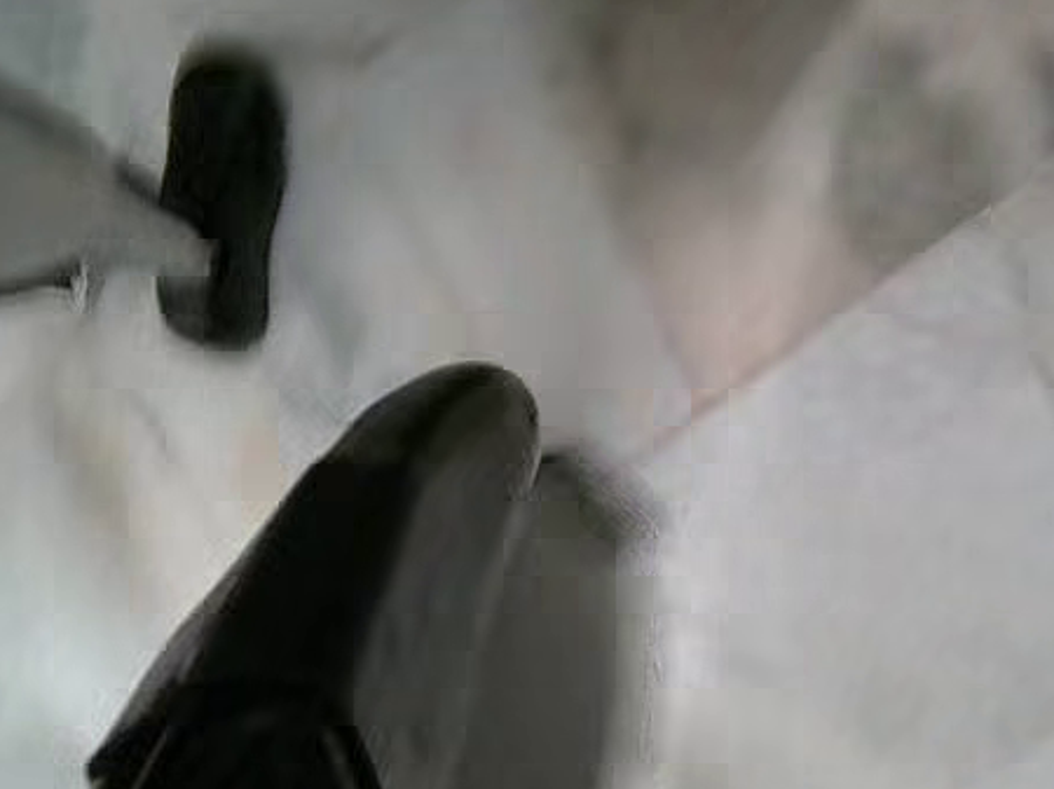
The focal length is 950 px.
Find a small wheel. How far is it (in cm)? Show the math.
Location: (228, 167)
Endpoints: (204, 344), (240, 51)
Apparent span = √((240 - 204)² + (344 - 51)²) = 295 px
Physical span ≈ 18.3 cm
Depth = focal length × physical span / apparent span = 950 × 18.3 / 295 = 58.9 cm
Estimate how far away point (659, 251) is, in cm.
62.1
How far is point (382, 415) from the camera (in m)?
0.086
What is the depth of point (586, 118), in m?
0.610
